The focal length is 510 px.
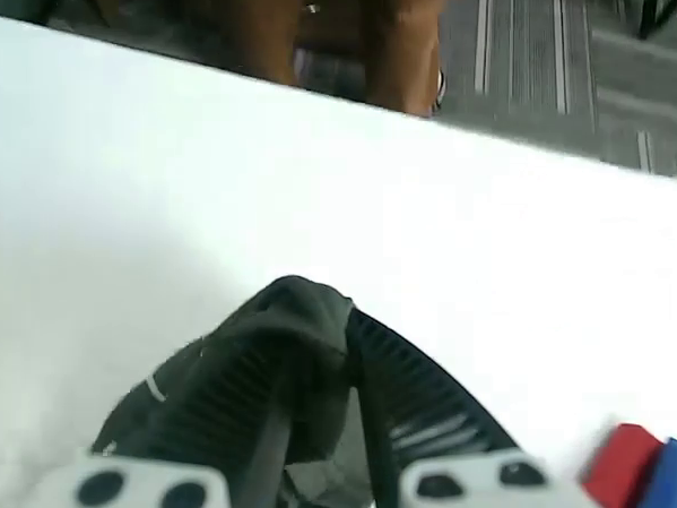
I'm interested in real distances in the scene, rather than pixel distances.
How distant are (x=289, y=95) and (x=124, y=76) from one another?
0.11 meters

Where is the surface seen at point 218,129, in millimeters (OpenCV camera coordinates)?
(-82, -85, 352)

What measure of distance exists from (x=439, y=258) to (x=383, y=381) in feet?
0.78

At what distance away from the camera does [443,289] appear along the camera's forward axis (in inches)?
12.86

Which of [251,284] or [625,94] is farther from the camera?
[625,94]

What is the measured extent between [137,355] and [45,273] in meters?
0.07

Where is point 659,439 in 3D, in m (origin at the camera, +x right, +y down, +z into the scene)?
(0.195, 0.113, 0.305)

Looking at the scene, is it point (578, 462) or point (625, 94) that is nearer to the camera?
point (578, 462)

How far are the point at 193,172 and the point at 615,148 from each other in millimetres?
1186

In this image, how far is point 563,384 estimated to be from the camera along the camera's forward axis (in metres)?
0.31

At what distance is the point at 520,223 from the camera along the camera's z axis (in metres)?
0.35

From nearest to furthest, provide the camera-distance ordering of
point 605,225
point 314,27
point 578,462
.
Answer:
1. point 578,462
2. point 605,225
3. point 314,27

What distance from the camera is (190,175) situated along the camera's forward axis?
337 millimetres

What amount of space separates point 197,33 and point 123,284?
1130 millimetres

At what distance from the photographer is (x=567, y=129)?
1222 millimetres

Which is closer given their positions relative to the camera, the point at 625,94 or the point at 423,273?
the point at 423,273

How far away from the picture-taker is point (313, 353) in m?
0.12

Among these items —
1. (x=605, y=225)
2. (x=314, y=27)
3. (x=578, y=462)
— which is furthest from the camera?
(x=314, y=27)

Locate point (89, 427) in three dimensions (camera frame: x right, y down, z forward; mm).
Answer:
(-130, 91, 275)

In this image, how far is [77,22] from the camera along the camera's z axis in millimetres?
1247

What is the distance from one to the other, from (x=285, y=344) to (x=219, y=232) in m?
0.22

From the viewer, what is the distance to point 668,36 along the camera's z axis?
1410 millimetres

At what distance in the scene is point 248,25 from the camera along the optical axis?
928 millimetres
